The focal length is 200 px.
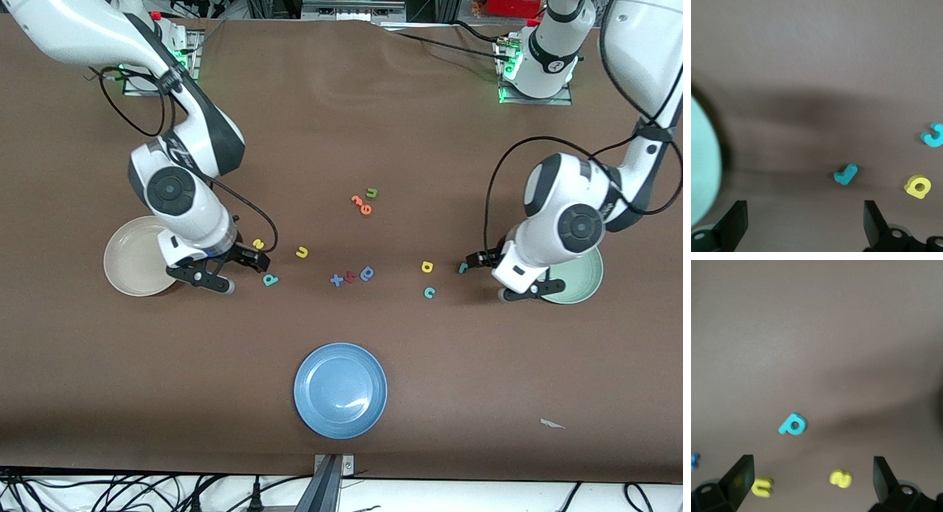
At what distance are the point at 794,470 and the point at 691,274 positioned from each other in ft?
0.898

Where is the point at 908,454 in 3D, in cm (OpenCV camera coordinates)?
(11.8, 8.9, 25.3)

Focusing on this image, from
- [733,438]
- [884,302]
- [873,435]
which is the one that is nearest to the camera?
[884,302]

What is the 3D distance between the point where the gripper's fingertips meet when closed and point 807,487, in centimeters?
13.6

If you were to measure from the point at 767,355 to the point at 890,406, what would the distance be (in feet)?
0.539

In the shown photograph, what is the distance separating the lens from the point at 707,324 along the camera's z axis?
25.6cm

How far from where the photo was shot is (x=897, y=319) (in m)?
0.231

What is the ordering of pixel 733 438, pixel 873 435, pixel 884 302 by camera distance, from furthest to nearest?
pixel 733 438, pixel 873 435, pixel 884 302

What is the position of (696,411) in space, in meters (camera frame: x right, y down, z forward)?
(-0.158, 0.034, 0.275)

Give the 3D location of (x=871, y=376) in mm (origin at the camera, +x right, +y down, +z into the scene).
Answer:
(66, -11, 244)

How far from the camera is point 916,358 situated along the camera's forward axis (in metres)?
0.234

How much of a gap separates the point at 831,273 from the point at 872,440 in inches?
8.14

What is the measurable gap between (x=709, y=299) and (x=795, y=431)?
0.191 metres

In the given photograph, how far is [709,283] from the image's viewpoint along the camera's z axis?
0.248 m

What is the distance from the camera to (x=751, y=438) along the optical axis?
0.894ft

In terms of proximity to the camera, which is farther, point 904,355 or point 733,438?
point 733,438

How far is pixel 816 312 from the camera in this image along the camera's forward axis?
9.43 inches

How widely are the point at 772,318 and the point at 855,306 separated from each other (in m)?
0.100

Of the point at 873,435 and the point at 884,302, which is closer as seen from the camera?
the point at 884,302

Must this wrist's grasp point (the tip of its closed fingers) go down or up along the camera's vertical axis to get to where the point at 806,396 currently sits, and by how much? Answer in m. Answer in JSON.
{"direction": "up", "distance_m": 0.048}

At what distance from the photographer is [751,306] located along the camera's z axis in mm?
247

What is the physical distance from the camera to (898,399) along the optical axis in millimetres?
244

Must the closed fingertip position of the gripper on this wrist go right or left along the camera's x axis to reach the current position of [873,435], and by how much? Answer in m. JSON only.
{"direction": "right", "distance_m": 0.073}

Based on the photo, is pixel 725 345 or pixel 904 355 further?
pixel 725 345

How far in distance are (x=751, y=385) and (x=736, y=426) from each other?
0.193ft

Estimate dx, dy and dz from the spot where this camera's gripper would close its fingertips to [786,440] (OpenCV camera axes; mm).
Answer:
(-38, 11, 104)

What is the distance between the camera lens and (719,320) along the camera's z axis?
0.832 ft
